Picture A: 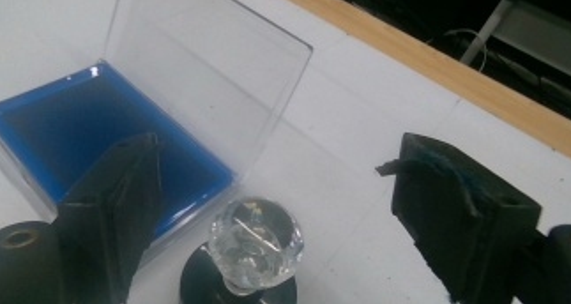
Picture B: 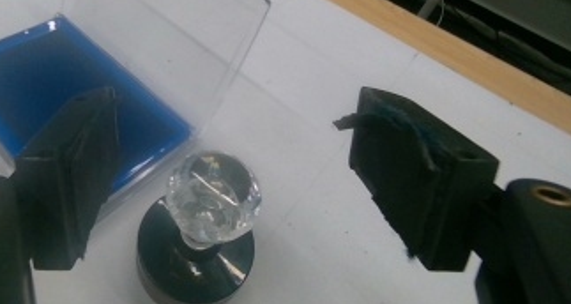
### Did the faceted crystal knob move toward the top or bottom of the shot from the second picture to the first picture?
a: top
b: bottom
b: bottom

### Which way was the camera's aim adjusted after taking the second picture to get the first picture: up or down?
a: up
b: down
a: up

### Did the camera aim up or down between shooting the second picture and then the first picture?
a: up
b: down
a: up

